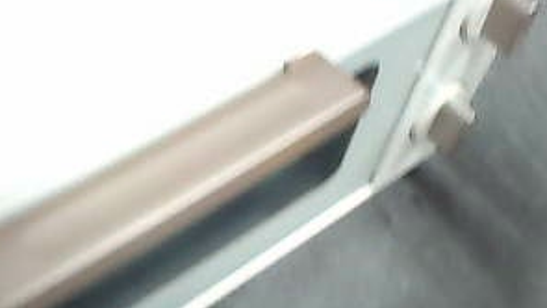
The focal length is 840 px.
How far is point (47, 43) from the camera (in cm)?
24.6
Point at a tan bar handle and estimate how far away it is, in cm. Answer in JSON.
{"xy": [10, 269], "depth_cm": 21.8}
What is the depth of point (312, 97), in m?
0.27
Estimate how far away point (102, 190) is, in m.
0.23
